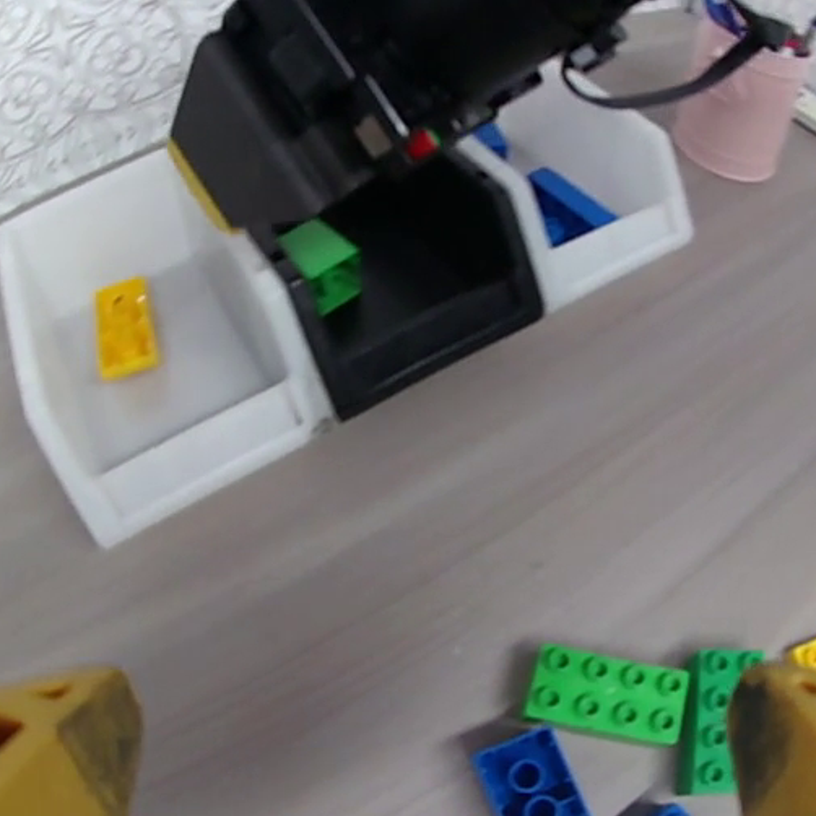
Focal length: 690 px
Q1. Project the fingertip-to-black bin at (439,345) vector onto the approach axis: how long is it?
A1. About 0.234m along the axis.

Q2. Sideways distance, fingertips to the black bin at (439,345)?
A2. 0.008m to the right.

